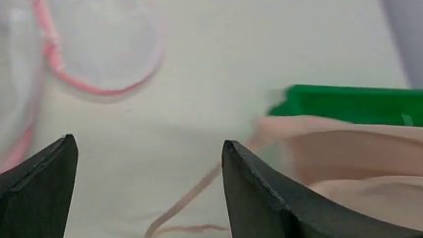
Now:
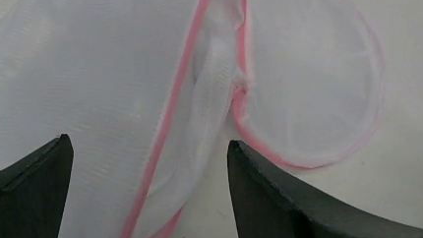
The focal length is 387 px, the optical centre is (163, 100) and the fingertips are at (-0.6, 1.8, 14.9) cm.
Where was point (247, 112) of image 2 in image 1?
[62, 62]
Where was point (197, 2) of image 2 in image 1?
out of view
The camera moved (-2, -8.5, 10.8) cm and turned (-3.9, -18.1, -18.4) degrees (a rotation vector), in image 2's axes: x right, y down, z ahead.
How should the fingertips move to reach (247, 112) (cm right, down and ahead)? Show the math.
In image 1: (62, 62)
Lens distortion: small
Corrected for the turn = (62, 62) rotated by (3.9, 18.1, 18.4) degrees = (205, 27)
Shift in y = 27 - 112 = -85 px
Pixels from centre = 27 - 100 = -73 px
Depth = (focal length · move down - pixels from centre · move ahead) / shift = (387 · (-8.5) - (-73) · 10.8) / (-85) = (-3289.5 - (-788.4)) / (-85) = -2501.1 / (-85) = 29.4 cm
Right of the camera = (x - centre x) · depth / focal length = (247 - 163) · 29.4 / 387 = 6.4 cm
Down from the camera = (y - centre y) · depth / focal length = (112 - 100) · 29.4 / 387 = 0.9 cm
From the fingertips = (right, down, depth) - fingertips = (6.4, 0.9, 29.4) - (-0.6, 1.8, 14.9) = (7.0, -0.9, 14.5) cm
Between the fingers? no
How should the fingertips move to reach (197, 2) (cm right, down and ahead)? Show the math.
In image 1: out of view, so can't triangulate
Estimated depth ≈ 18.5 cm
Right of the camera = (x - centre x) · depth / focal length = (197 - 163) · 18.5 / 387 = 1.6 cm
Down from the camera = (y - centre y) · depth / focal length = (2 - 100) · 18.5 / 387 = -4.7 cm
From the fingertips = (right, down, depth) - fingertips = (1.6, -4.7, 18.5) - (-0.6, 1.8, 14.9) = (2.2, -6.5, 3.6) cm
Between the fingers? no
